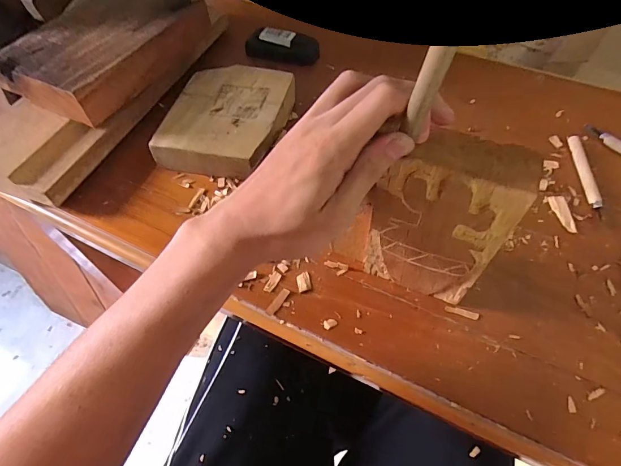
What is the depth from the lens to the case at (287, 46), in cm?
56.3
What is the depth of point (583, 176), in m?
0.433
